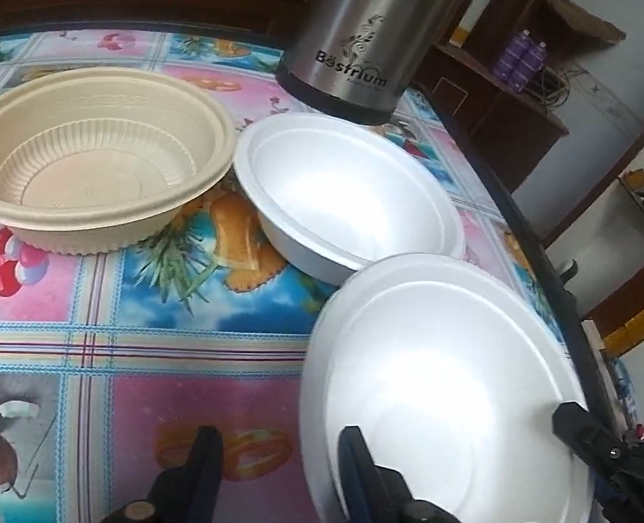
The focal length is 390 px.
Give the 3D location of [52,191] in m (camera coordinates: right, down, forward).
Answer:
(-0.145, -0.046, 0.177)

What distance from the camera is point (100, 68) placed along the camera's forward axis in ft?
0.631

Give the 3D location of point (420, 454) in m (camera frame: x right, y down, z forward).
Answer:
(0.047, 0.086, 0.160)

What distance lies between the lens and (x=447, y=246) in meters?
0.203

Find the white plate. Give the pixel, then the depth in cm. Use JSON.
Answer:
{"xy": [444, 407], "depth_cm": 17.5}

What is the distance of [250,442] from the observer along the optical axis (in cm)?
13.7

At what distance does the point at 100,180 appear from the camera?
19.3 centimetres

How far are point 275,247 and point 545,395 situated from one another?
154mm

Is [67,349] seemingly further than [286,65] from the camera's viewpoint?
No

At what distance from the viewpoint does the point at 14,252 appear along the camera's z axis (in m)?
0.146

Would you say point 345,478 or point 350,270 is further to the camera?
point 350,270

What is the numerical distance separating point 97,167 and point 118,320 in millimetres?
107

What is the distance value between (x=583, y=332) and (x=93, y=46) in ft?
1.741

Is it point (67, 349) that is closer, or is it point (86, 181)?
point (67, 349)

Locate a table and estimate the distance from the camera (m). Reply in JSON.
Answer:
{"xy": [30, 299], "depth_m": 0.136}

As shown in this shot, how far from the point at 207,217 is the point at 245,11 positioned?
3.212 ft

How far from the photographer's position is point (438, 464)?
0.159m

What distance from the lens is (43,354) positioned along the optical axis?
12.5cm

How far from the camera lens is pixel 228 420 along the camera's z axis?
14.0cm
